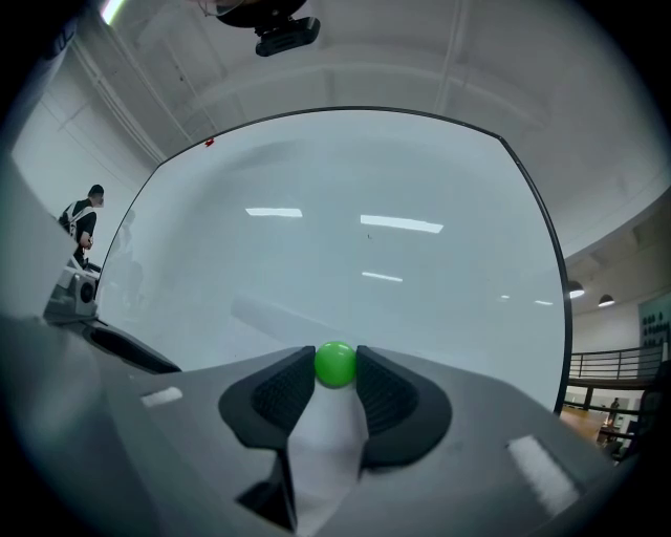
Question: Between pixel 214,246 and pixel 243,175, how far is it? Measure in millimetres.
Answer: about 120 mm

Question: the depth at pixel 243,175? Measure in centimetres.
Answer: about 19.7 cm

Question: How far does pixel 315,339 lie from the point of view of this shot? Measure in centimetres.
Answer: about 11.0 cm

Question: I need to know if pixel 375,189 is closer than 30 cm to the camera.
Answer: yes

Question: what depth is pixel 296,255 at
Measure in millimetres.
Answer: about 137 mm

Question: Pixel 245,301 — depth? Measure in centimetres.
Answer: about 12.7 cm

